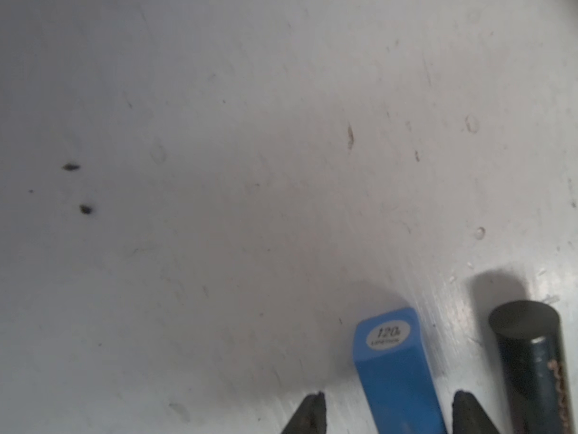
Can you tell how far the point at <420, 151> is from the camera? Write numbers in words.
eighty-four millimetres
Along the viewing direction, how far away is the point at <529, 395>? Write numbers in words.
seventy-seven millimetres
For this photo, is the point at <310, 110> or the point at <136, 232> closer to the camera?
the point at <310, 110>
